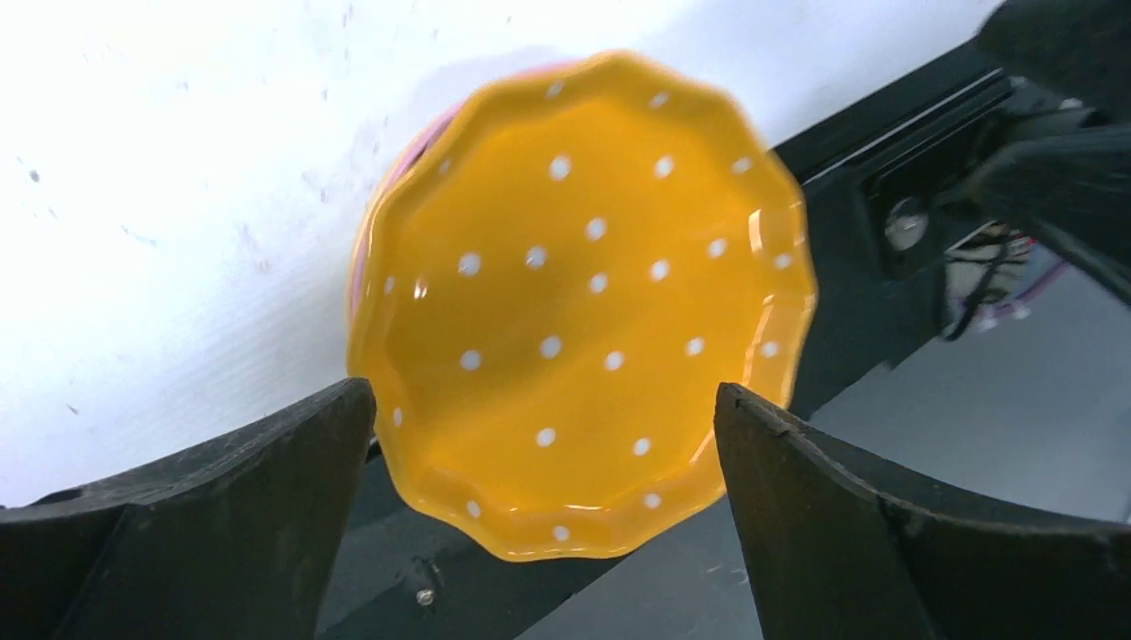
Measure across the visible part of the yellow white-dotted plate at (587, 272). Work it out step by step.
Real span ≈ 19.1 cm
Edges: (404, 499), (750, 132)
Span in pixels = √((750 - 404)² + (499 - 132)²) = 504 px
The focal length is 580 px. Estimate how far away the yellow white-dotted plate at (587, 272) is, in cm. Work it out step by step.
Distance from the camera = focal length × real span / span in pixels = 580 × 19.1 / 504 = 22.0 cm
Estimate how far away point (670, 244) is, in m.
0.241
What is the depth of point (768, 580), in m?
0.109
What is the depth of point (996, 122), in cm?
35.1
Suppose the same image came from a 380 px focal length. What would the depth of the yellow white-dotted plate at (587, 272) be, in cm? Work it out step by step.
Distance from the camera = focal length × real span / span in pixels = 380 × 19.1 / 504 = 14.4 cm
